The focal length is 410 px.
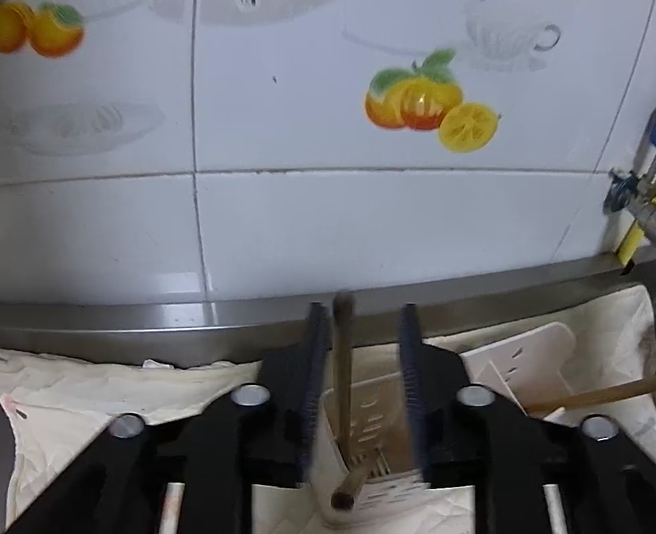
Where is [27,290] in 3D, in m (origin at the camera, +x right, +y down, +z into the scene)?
(-0.237, 0.027, 0.262)

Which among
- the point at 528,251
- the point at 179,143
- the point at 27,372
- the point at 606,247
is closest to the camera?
the point at 179,143

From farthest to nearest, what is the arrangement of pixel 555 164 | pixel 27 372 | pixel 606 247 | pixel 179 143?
1. pixel 606 247
2. pixel 555 164
3. pixel 27 372
4. pixel 179 143

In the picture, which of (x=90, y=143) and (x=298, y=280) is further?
(x=298, y=280)

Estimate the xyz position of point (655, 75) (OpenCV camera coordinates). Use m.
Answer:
(0.288, -0.160, 0.249)

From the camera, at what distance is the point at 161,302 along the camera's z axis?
29.9 cm

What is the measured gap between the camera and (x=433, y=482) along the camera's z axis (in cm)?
7.3

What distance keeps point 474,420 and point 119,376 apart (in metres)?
0.27

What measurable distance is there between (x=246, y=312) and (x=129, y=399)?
0.12 metres

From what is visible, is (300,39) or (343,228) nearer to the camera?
(300,39)

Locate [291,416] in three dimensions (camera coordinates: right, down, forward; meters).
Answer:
(-0.008, 0.032, 0.084)

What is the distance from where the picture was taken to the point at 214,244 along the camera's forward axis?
0.28m

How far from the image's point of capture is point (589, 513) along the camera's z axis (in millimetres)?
52

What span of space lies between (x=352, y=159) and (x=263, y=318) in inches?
5.24

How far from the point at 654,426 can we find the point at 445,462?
0.48 metres

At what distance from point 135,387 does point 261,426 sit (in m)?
0.24

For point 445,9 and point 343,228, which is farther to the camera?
point 343,228

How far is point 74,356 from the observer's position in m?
0.27

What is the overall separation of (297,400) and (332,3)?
0.621 ft

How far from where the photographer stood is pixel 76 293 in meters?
0.28

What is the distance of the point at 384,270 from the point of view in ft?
1.08

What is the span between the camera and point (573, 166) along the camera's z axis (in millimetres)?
301

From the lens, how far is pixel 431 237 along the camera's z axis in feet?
1.04
